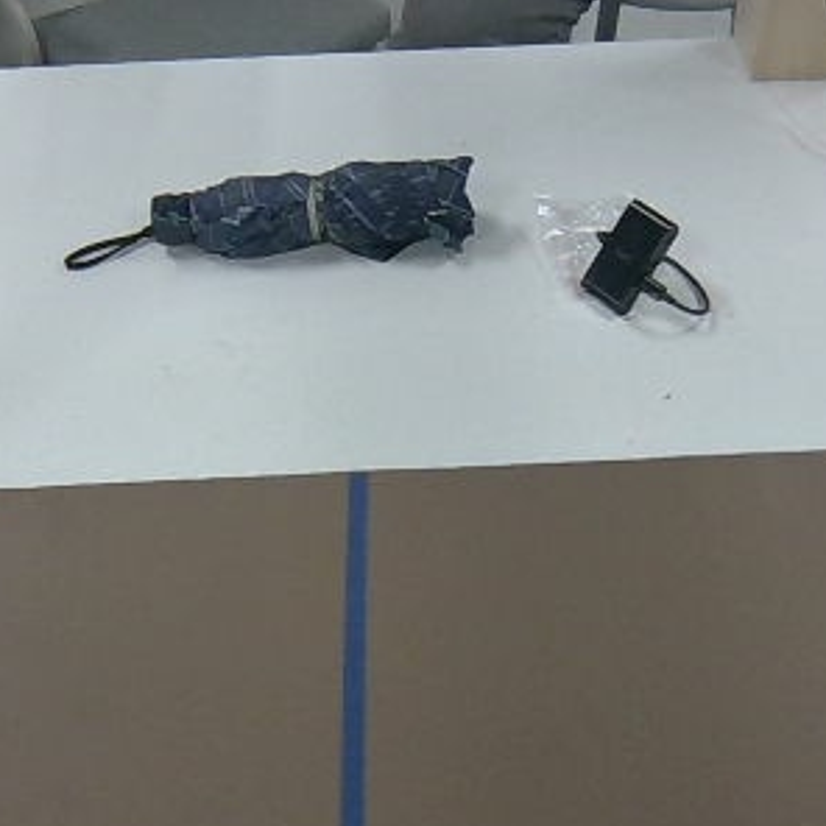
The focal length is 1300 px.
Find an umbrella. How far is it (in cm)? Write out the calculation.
Pixel: (375, 210)
Opposite edges: (266, 175), (270, 253)
Apparent size = √((270 − 266)² + (253 − 175)²) = 78 px
Physical size ≈ 5.8 cm
Depth = focal length × physical size ÷ apparent size = 1300 × 5.8 ÷ 78 = 96.7 cm
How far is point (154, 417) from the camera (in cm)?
86.9
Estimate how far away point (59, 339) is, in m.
0.927
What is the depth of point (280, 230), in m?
0.980
